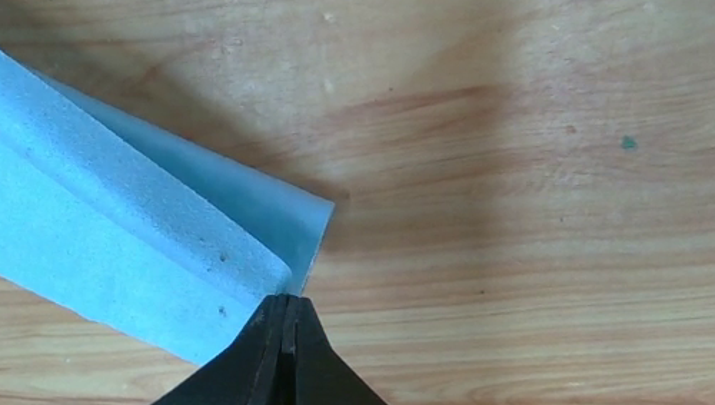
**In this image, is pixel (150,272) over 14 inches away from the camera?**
no

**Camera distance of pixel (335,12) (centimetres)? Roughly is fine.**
14

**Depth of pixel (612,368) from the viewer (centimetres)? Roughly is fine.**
17

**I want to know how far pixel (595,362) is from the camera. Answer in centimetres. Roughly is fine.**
17

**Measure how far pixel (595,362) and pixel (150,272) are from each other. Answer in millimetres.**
131

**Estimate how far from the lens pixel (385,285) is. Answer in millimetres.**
173

